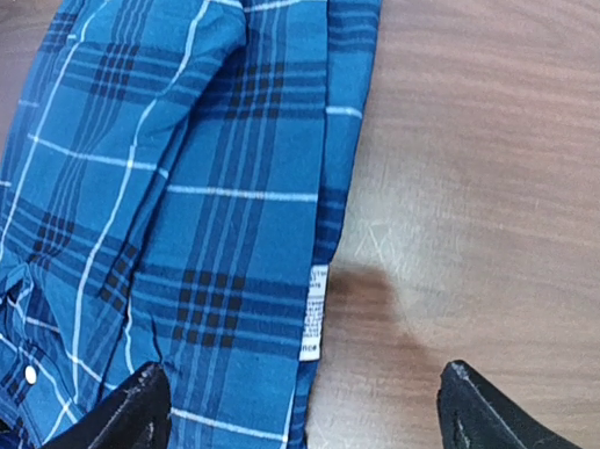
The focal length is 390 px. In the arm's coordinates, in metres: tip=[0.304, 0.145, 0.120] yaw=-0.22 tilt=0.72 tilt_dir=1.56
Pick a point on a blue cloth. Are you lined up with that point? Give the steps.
Blue cloth: pixel (167, 209)
Spot straight below the gripper: (342, 340)
Offset right in the image ≈ -0.094 m
Offset up in the image ≈ 0.072 m
Image right, in the arm's axes = (cos(yaw), sin(yaw)) = (cos(-0.22), sin(-0.22)) = (0.976, -0.218)
Image up, in the arm's axes = (-sin(yaw), cos(yaw)) = (0.218, 0.976)
Move = offset right × image right + offset up × image up = -0.094 × (0.976, -0.218) + 0.072 × (0.218, 0.976) = (-0.076, 0.091) m
Goal = tip + move = (0.304, 0.145) + (-0.076, 0.091) = (0.228, 0.236) m
Length of the move = √((-0.076)² + 0.091²) = 0.119 m
Lined up (within 0.02 m)? 0.119 ≥ 0.02, so no
